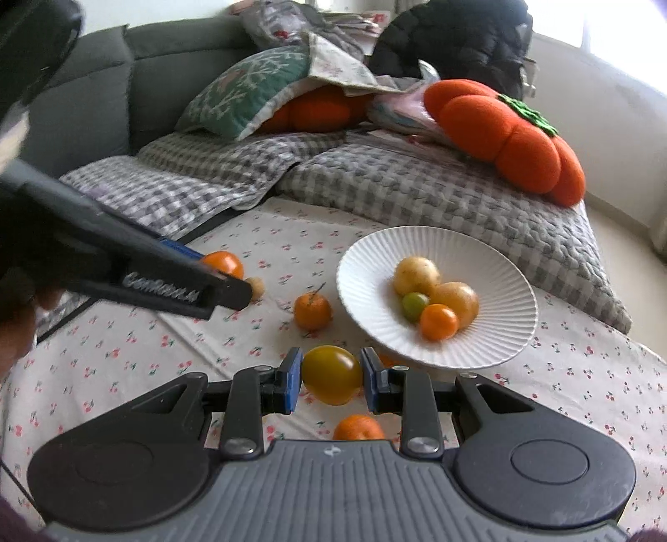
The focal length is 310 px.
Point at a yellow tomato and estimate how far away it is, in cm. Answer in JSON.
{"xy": [332, 374], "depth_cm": 13.1}
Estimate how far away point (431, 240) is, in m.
0.37
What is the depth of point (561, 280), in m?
0.34
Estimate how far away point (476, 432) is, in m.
0.06
